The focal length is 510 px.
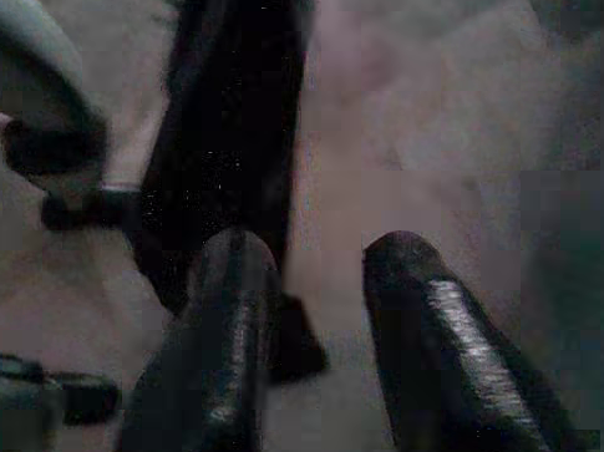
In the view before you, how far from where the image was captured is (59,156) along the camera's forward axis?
416mm

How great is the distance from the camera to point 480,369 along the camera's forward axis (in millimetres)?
61

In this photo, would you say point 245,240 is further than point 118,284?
No

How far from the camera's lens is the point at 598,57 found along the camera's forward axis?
104.0 cm

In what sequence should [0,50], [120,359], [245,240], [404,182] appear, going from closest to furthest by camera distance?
[245,240] < [0,50] < [120,359] < [404,182]

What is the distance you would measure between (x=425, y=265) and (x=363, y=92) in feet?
2.834

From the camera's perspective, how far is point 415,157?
886mm

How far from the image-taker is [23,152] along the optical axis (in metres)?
0.406

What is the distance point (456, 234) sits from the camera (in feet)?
2.806

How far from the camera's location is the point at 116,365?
2.150 feet

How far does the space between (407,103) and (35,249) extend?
26.32 inches

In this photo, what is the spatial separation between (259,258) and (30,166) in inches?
15.68

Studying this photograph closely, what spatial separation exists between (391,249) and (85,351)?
2.168ft

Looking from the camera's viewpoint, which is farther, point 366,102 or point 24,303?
point 366,102

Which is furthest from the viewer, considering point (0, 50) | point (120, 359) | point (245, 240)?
point (120, 359)

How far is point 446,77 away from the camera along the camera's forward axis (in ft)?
3.126

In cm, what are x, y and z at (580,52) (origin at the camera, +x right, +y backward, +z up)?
(57.0, -103.6, 35.5)

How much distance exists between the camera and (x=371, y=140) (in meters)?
0.878

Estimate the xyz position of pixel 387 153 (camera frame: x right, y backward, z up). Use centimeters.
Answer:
(14.8, -87.6, 12.6)

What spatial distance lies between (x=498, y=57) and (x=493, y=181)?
26.8 cm

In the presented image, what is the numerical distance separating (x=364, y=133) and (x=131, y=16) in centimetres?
45.3

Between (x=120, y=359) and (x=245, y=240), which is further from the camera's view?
(x=120, y=359)

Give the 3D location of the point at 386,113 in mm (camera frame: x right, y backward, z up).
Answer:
(150, -901, 202)
